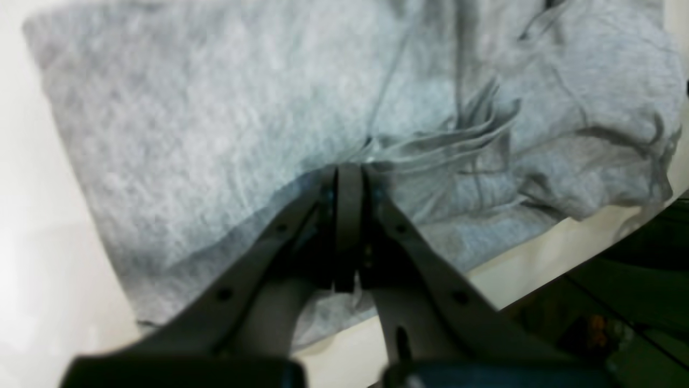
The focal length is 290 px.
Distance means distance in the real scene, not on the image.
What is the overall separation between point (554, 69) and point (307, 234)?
170mm

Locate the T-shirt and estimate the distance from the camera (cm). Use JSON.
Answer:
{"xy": [215, 118], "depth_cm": 12.9}

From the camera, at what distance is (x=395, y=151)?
140mm

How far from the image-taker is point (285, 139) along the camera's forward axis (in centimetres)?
13.8

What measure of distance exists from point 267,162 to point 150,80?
0.186 ft

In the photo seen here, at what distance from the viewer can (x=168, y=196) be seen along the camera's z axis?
129mm

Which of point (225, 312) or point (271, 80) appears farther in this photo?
point (271, 80)

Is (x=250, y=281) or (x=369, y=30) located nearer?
(x=250, y=281)

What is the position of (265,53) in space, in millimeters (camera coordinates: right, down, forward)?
(-37, -63, 128)

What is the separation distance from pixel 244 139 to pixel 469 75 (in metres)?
0.113

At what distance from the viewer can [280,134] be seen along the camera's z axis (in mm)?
137

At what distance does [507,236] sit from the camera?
0.649ft

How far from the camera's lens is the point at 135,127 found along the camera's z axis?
0.397 ft

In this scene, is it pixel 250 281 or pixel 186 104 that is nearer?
pixel 250 281

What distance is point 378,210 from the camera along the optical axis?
9.4 cm

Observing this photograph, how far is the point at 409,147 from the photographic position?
142 mm

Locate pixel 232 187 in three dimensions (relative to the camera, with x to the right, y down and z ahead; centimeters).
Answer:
(-5.5, -0.4, 13.6)

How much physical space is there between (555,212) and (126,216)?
0.259 meters
